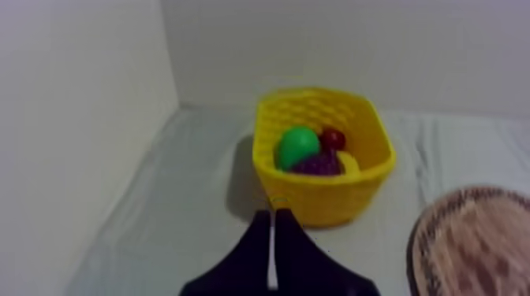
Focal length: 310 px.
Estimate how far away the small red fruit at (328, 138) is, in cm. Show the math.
True size ≈ 4.6 cm
Opposite edges: (319, 138), (344, 139)
Size in pixels = √((344 − 319)² + (139 − 138)²) = 25 px
Depth = focal length × true size ÷ size in pixels = 310 × 4.6 ÷ 25 = 57.0 cm
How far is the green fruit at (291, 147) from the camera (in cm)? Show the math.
True size ≈ 7.2 cm
Opposite edges: (278, 155), (315, 134)
Size in pixels = √((315 − 278)² + (155 − 134)²) = 43 px
Depth = focal length × true size ÷ size in pixels = 310 × 7.2 ÷ 43 = 51.9 cm
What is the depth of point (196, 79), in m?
0.73
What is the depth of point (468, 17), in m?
0.51
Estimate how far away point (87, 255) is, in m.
0.42
